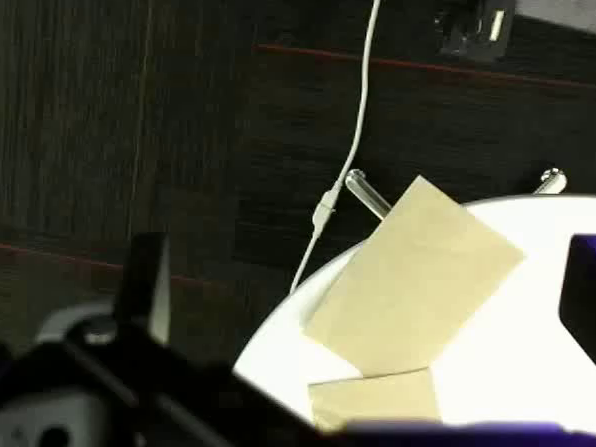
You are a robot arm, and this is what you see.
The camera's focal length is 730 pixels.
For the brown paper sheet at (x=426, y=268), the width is 10.4 centimetres.
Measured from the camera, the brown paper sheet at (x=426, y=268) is 59.2 centimetres away.
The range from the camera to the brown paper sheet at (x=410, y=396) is 61.7 centimetres.
